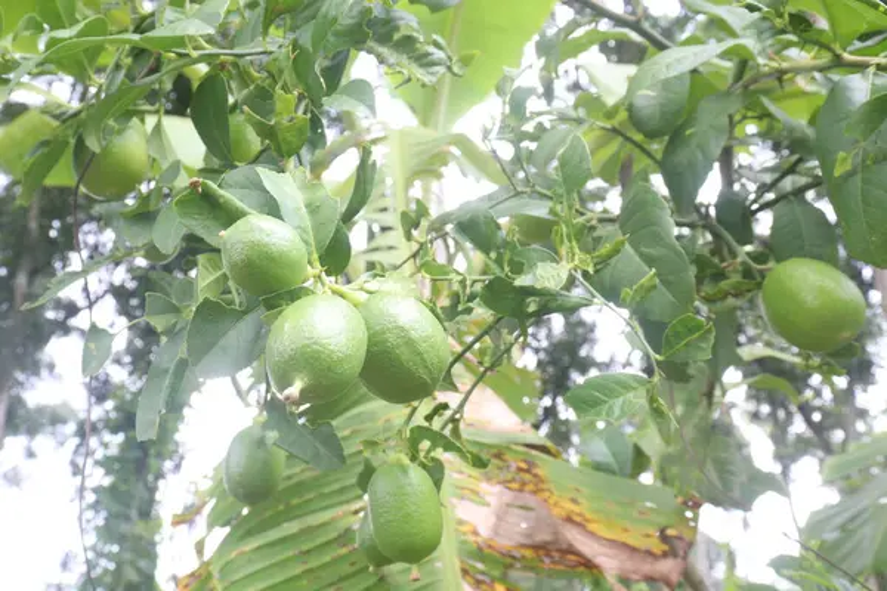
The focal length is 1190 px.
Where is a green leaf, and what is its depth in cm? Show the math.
Location: (649, 257)
Edge pixels: (633, 183), (663, 321)
Span in pixels = sqrt((663 - 633)**2 + (321 - 183)**2) = 141 px
Physical span ~ 9.7 cm
Depth = focal length * physical span / span in pixels = 1190 * 9.7 / 141 = 81.9 cm
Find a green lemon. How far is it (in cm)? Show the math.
Location: (402, 347)
Edge pixels: (392, 294), (413, 401)
Span in pixels = sqrt((413 - 392)**2 + (401 - 294)**2) = 109 px
Physical span ~ 6.0 cm
Depth = focal length * physical span / span in pixels = 1190 * 6.0 / 109 = 65.5 cm
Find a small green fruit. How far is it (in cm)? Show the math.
Location: (315, 349)
Edge pixels: (289, 395), (343, 300)
Span in pixels = sqrt((343 - 289)**2 + (395 - 300)**2) = 109 px
Physical span ~ 5.5 cm
Depth = focal length * physical span / span in pixels = 1190 * 5.5 / 109 = 60.0 cm
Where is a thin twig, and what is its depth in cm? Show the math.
Location: (624, 319)
Edge pixels: (574, 271), (658, 374)
Span in pixels = sqrt((658 - 574)**2 + (374 - 271)**2) = 133 px
Physical span ~ 8.3 cm
Depth = focal length * physical span / span in pixels = 1190 * 8.3 / 133 = 74.3 cm
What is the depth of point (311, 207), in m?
0.672
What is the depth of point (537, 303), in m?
0.754
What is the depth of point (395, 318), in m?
0.657
